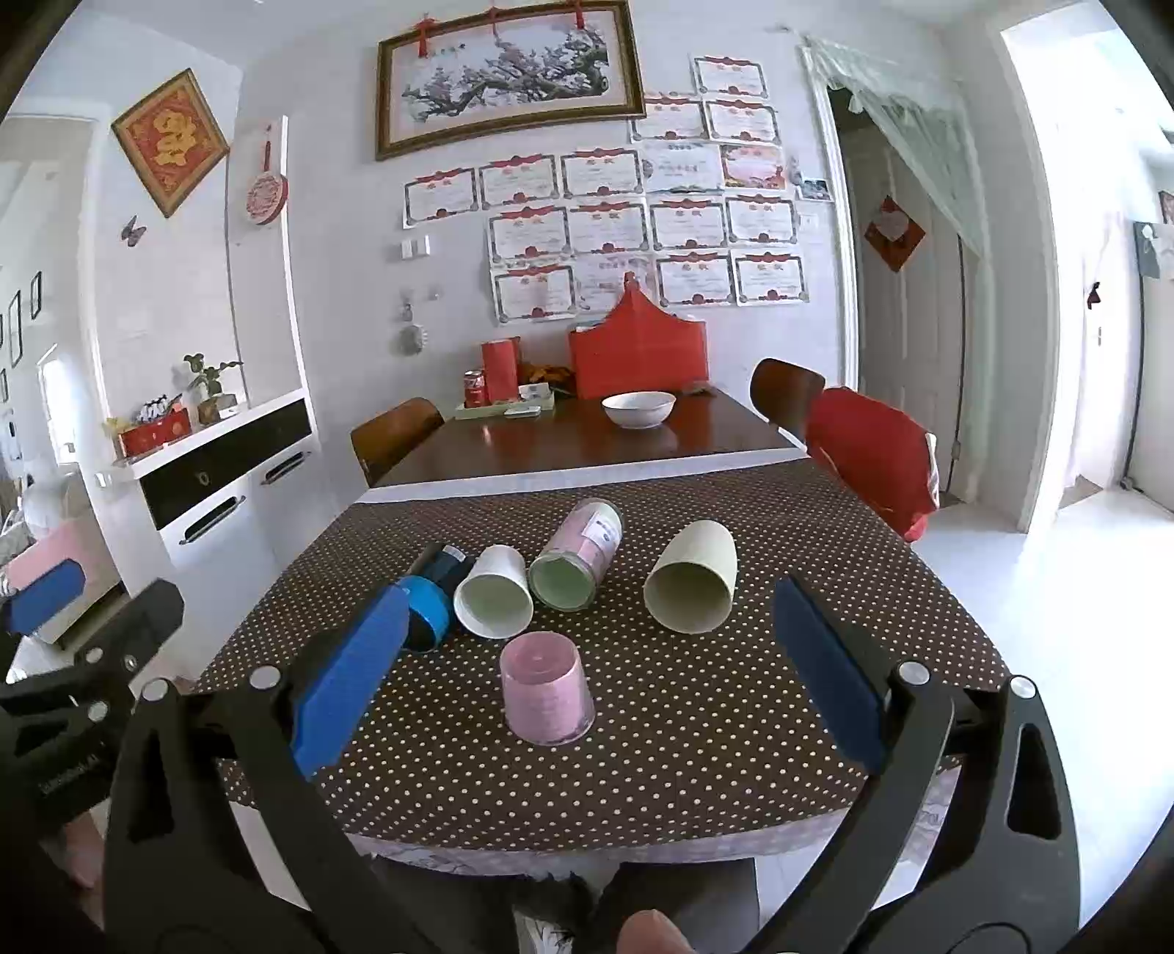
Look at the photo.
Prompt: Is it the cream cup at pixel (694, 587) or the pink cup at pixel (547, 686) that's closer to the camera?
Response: The pink cup.

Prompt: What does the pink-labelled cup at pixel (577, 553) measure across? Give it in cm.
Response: 6.4 cm.

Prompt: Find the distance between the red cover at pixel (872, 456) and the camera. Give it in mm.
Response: 702 mm.

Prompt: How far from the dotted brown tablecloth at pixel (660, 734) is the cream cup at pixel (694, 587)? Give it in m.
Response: 0.164 m.

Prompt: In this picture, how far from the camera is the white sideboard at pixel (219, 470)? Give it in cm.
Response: 104.1 cm.

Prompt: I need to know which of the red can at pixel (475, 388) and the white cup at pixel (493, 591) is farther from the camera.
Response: The red can.

